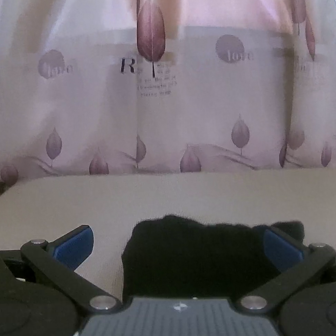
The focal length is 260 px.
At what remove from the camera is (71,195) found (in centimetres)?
59.7

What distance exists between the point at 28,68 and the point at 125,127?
1.046ft

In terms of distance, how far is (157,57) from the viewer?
0.57 metres

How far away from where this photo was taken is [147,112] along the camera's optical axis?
2.105 feet

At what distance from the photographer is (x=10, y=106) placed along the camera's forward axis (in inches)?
23.65

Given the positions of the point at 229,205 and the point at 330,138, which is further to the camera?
the point at 330,138

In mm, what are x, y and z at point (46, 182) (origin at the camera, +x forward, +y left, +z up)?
(684, 346, -41)

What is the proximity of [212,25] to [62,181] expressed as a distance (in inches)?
22.84

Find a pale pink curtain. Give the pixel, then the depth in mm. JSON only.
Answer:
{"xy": [155, 74], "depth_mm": 588}

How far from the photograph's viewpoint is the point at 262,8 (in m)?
0.57

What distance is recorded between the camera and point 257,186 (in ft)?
2.00

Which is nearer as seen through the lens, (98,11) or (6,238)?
(6,238)

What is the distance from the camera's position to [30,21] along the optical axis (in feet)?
1.74

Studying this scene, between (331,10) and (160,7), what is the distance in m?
0.51

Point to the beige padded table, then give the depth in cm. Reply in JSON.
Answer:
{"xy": [217, 191], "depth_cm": 59.1}

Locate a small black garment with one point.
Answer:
(196, 257)

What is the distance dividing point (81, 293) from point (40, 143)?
712 millimetres

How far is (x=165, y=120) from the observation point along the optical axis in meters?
0.66

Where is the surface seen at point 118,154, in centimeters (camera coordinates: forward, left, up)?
(70.5, 13.5, 3.5)

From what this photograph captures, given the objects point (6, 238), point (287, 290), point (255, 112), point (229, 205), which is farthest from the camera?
point (255, 112)
